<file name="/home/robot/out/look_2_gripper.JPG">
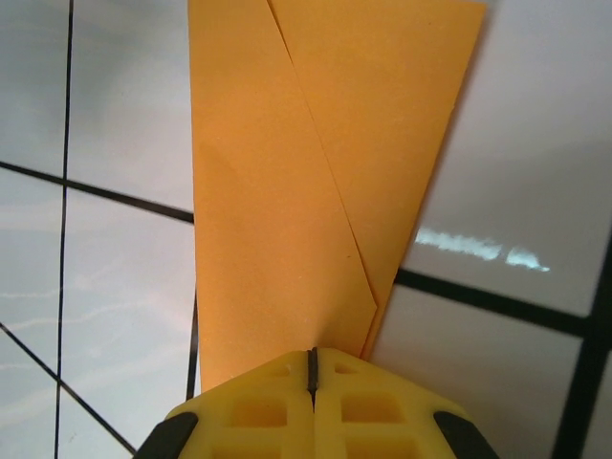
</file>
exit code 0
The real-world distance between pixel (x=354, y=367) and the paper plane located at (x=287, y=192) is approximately 4.4 cm.
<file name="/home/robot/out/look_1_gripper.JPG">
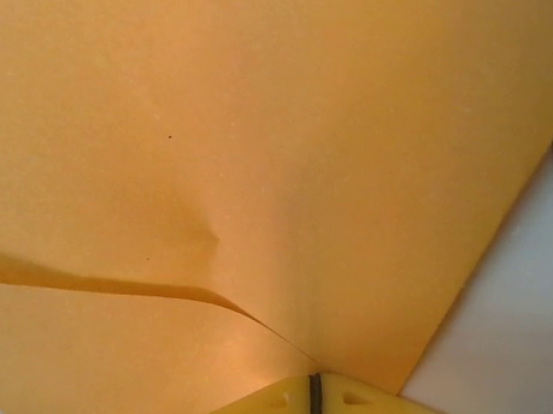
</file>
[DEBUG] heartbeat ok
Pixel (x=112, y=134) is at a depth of 9.2 cm.
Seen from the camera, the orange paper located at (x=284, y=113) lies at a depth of 7.3 cm.
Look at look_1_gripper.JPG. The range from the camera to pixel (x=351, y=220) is 7.3 cm.
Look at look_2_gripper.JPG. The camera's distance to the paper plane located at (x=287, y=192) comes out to 9.5 cm.
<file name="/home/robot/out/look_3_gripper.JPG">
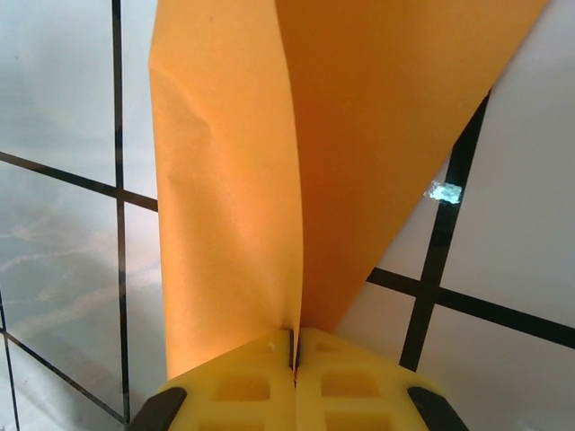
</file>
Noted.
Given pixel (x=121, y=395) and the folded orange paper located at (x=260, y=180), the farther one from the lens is pixel (x=121, y=395).
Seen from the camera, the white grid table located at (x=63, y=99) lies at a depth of 12.4 cm.
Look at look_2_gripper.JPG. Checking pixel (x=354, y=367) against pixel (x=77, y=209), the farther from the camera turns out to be pixel (x=77, y=209).
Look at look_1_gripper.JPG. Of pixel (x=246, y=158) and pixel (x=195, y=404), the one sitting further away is pixel (x=195, y=404).
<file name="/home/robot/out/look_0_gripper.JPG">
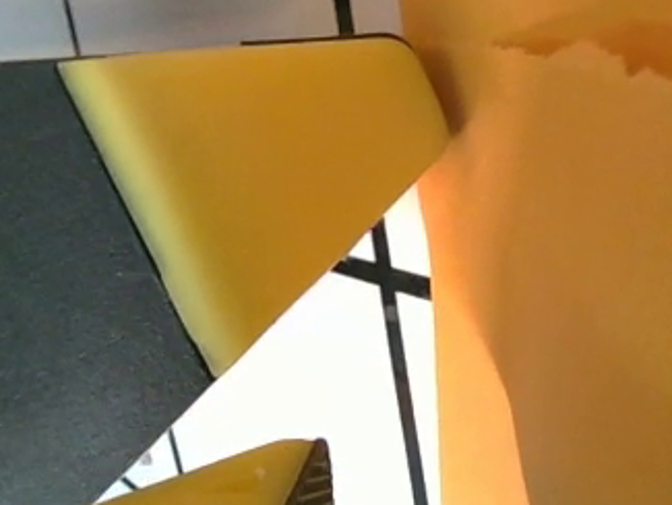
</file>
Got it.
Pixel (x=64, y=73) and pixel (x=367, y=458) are 9.5 cm apart.
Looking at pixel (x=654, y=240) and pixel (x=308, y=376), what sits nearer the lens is pixel (x=654, y=240).
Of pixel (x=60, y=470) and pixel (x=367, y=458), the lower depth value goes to pixel (x=60, y=470).
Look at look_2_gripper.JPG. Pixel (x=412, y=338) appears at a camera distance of 8.2 cm.
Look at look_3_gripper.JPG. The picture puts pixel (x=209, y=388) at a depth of 6.4 cm.
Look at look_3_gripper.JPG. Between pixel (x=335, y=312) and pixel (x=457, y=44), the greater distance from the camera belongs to pixel (x=335, y=312).
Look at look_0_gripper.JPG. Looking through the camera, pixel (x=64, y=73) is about 8.2 cm away.
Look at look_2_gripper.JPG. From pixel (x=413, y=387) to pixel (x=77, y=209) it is 16.1 cm.
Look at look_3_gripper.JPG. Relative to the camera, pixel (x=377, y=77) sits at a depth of 6.8 cm.
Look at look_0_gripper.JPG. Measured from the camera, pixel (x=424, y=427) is 13.5 cm away.
